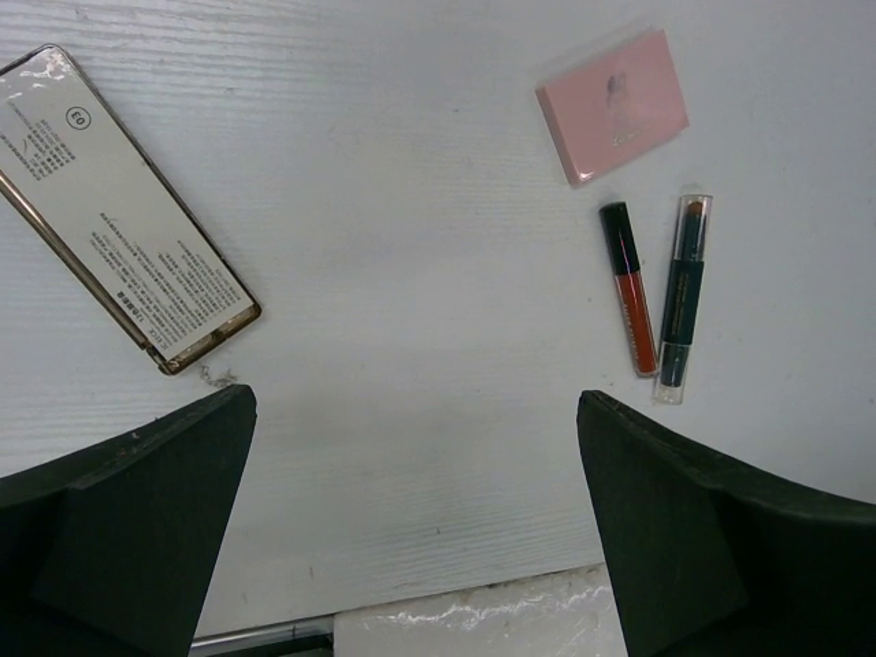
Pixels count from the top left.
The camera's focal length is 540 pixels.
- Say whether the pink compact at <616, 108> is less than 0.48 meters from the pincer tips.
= Yes
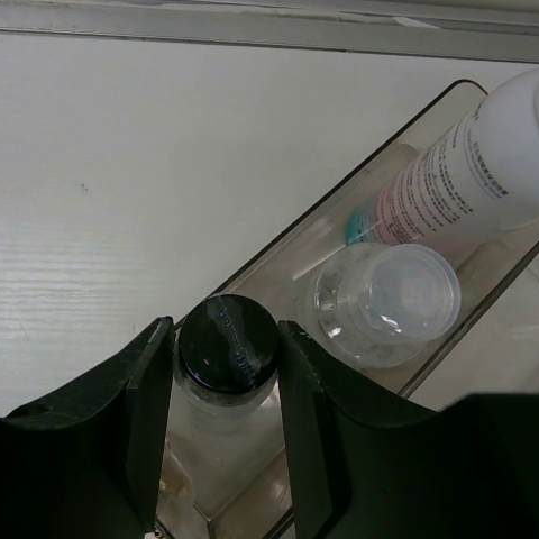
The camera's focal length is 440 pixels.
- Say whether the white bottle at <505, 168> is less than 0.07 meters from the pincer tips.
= No
